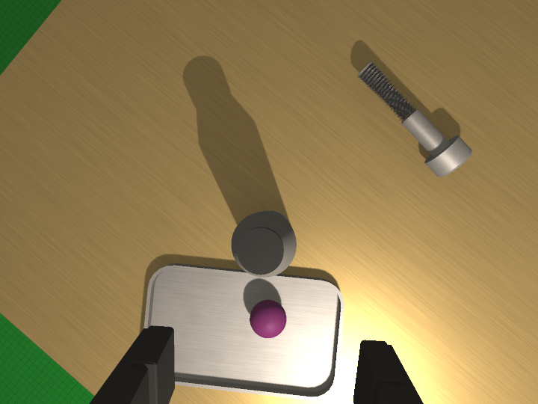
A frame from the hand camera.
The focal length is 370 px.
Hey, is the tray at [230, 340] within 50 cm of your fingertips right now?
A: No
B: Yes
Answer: B: Yes
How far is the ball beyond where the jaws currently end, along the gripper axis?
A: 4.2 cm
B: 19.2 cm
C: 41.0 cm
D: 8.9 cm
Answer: B: 19.2 cm
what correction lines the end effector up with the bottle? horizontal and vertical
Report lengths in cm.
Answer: Left 0.6 cm; up 0.0 cm
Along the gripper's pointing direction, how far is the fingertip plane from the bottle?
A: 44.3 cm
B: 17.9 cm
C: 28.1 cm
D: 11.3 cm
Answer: D: 11.3 cm
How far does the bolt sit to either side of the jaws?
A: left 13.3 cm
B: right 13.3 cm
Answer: B: right 13.3 cm
